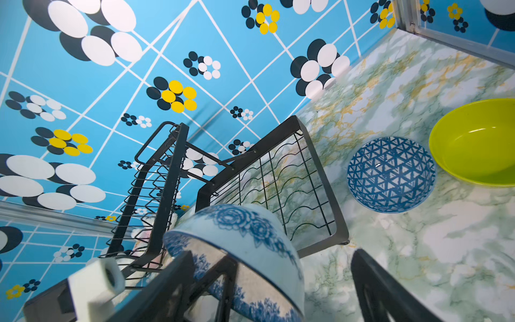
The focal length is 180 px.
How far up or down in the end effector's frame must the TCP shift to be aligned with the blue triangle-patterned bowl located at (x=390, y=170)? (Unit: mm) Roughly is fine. You'd move 69 millimetres down.
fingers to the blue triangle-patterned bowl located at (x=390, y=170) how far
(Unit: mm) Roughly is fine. 304 millimetres away.
